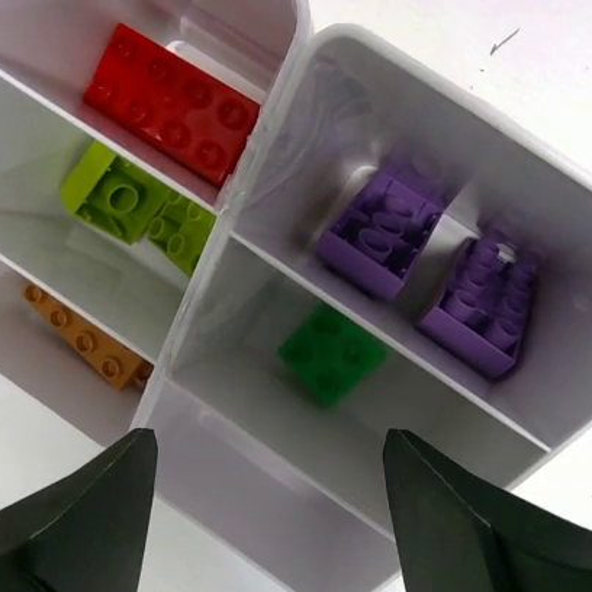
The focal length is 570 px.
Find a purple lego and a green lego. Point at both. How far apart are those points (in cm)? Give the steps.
Purple lego: at (478, 319), depth: about 19.2 cm
Green lego: at (330, 351), depth: about 22.2 cm
Difference in the image plane: about 4.9 cm
Depth difference = 22.2 - 19.2 = 3.0 cm
Distance = sqrt(difference in the image plane^2 + depth difference^2) = sqrt(4.9^2 + 3.0^2) = 5.7 cm
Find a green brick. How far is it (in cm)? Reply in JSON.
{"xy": [180, 228], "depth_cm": 23.5}
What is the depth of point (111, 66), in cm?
20.7
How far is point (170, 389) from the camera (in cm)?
18.4
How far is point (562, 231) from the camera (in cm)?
14.7
